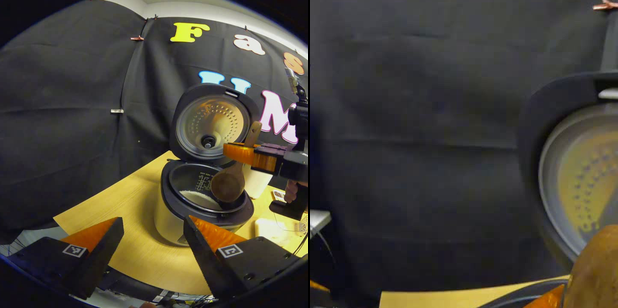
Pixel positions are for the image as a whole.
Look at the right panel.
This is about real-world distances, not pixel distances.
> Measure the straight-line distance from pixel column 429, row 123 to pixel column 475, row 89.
20.8 centimeters
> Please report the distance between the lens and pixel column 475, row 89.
87.0 centimeters
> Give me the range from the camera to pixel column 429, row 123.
88.8 centimeters
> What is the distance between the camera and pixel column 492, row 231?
105.3 centimeters
